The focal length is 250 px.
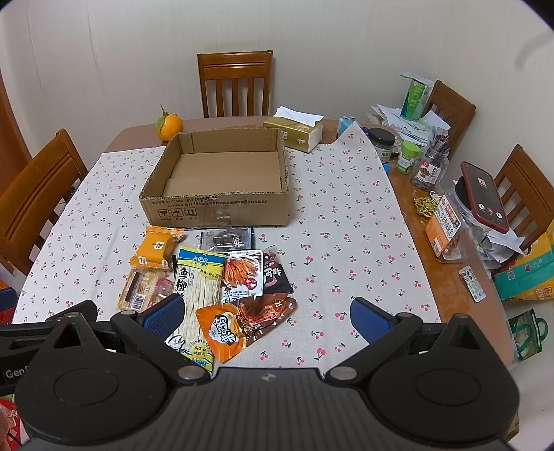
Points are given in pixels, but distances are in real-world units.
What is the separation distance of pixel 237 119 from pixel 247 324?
0.653m

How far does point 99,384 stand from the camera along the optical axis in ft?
0.142

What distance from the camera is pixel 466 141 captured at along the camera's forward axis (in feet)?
3.222

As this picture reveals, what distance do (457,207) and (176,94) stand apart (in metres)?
1.455

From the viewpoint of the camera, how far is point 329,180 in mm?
549

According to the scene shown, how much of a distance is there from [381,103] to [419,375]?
163.2 cm

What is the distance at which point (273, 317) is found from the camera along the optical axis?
0.331 metres

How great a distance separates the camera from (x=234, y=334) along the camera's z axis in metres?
0.319

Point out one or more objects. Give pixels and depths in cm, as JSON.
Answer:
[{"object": "snack packets", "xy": [215, 274], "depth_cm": 35.6}, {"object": "cardboard box", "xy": [215, 208], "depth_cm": 41.4}]

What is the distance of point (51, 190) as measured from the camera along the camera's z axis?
1.660 feet

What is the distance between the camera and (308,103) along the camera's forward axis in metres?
1.326

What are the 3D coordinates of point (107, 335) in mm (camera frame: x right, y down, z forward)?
(-57, 35, 75)

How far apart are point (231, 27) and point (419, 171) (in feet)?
3.754

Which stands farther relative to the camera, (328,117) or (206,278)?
(328,117)

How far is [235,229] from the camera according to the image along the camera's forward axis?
1.438ft

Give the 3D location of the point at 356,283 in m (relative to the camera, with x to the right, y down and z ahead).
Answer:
(0.139, 0.072, 0.386)

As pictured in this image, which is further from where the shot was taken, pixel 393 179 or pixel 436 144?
pixel 393 179

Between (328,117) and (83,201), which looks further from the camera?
(328,117)
